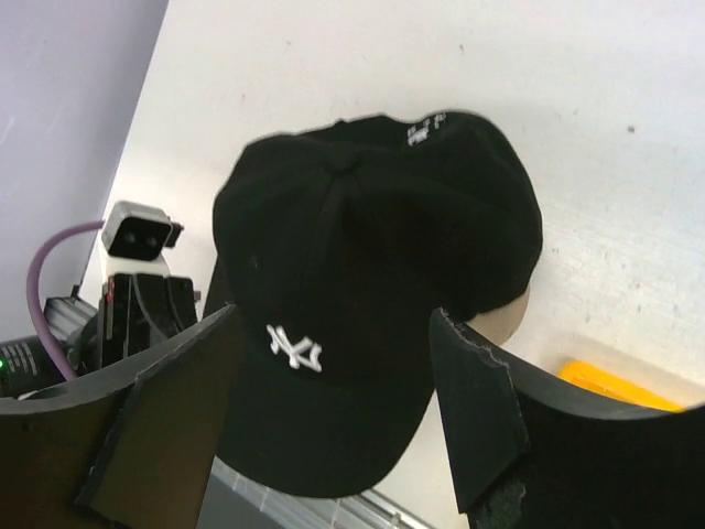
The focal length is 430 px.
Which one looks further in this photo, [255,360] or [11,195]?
[11,195]

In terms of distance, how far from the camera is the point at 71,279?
80.5 centimetres

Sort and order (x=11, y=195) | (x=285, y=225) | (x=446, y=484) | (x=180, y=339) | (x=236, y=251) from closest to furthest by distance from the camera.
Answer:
(x=180, y=339) → (x=285, y=225) → (x=236, y=251) → (x=446, y=484) → (x=11, y=195)

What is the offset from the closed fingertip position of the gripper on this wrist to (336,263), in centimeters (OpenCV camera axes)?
(-0.2, -2.0, 5.9)

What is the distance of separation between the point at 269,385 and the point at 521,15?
1.586ft

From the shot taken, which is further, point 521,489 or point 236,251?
point 236,251

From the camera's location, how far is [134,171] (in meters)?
0.721

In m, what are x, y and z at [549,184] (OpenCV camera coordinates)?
(0.212, -0.093, 0.463)

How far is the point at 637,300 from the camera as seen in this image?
0.426 m

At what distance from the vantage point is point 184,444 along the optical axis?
0.331 feet

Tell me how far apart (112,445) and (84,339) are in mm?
357

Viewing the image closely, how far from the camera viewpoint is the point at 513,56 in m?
0.484

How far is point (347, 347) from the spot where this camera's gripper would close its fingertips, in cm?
8.6

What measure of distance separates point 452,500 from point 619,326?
264mm

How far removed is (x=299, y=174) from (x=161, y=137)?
59.2cm

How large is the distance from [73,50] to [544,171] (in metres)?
0.706

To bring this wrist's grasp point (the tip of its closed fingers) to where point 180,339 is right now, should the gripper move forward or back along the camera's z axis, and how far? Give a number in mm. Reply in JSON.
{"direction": "back", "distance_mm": 38}

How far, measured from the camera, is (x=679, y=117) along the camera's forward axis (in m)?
0.418

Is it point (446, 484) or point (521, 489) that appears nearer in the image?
point (521, 489)

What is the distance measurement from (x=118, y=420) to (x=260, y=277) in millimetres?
155

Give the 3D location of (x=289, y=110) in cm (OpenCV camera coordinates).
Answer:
(-8.9, -22.4, 60.2)

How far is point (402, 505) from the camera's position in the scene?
0.511 metres

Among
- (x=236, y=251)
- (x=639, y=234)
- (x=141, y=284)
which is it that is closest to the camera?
(x=236, y=251)

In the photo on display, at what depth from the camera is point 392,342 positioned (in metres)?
0.238

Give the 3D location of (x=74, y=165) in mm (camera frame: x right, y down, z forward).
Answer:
(-475, -179, 727)

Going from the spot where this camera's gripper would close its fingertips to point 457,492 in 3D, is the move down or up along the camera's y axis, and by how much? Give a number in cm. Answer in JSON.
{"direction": "down", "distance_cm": 4.2}

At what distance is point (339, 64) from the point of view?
0.573 meters
